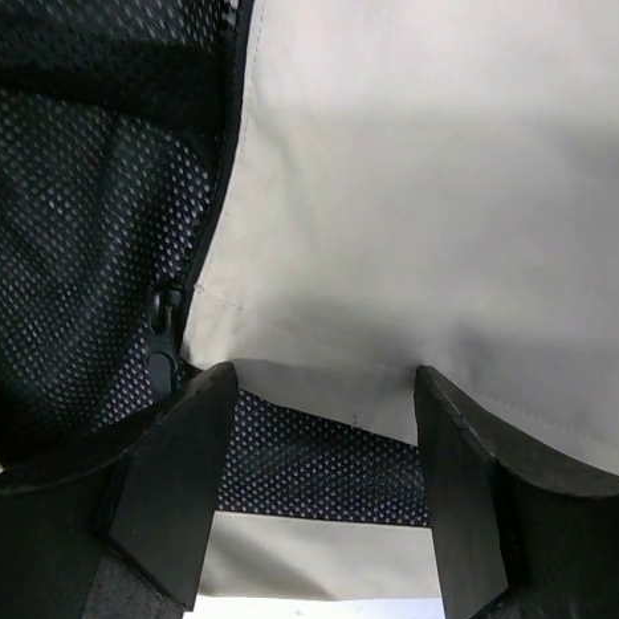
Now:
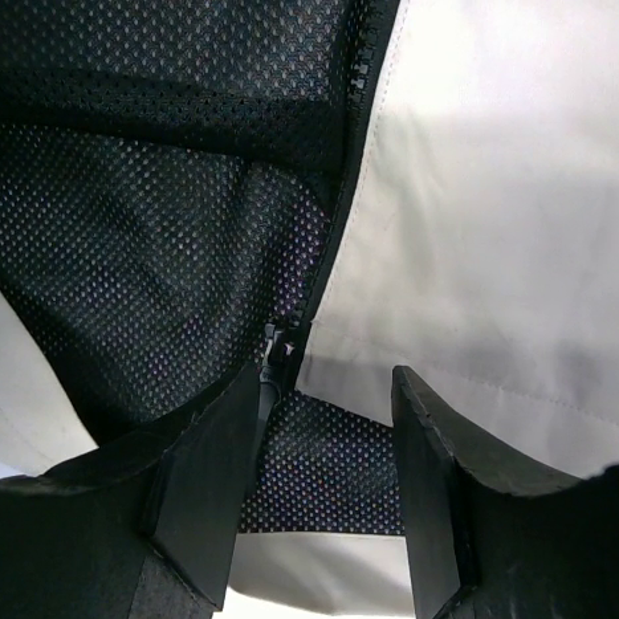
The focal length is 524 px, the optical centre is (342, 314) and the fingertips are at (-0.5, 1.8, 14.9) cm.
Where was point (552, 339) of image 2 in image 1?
[442, 316]
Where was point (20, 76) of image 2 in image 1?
out of view
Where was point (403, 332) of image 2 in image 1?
[289, 303]
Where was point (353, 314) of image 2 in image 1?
[237, 281]
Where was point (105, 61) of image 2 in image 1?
out of view
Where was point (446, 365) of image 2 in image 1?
[335, 340]
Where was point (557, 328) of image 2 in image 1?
[447, 303]
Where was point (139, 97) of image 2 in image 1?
out of view
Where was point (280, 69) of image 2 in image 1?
[143, 5]
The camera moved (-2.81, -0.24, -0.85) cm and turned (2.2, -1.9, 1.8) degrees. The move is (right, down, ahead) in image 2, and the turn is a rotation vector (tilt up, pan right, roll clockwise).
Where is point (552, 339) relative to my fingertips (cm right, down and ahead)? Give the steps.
In image 1: (442, 316)
Lens distortion: small
With the camera's turn undone = (442, 316) rotated by (-2.2, 1.9, -1.8) degrees = (461, 333)
Parallax in x = 461 - 552 = -91 px
Pixels from centre = 461 - 342 = 119 px
Depth = (focal length · move right - pixels from centre · move ahead) / parallax = (524 · (-2.81) - 119 · (-0.85)) / (-91) = (-1472.44 - (-101.15)) / (-91) = -1371.29 / (-91) = 15.1 cm
Right of the camera = (x - centre x) · depth / focal length = (552 - 342) · 15.1 / 524 = 6.1 cm
Down from the camera = (y - centre y) · depth / focal length = (339 - 314) · 15.1 / 524 = 0.7 cm
From the fingertips = (right, down, depth) - fingertips = (6.1, 0.7, 15.1) - (-0.5, 1.8, 14.9) = (6.6, -1.1, 0.2) cm
Between the fingers? no
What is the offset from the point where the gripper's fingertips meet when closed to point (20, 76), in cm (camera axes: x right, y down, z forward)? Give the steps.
In image 1: out of view, so can't triangulate
Depth ≈ 14.0 cm
Right of the camera ≈ -8.7 cm
Down from the camera ≈ -6.5 cm
From the fingertips = (right, down, depth) - fingertips = (-8.7, -6.5, 14.0) - (-0.5, 1.8, 14.9) = (-8.2, -8.3, -0.9) cm
Between the fingers? no
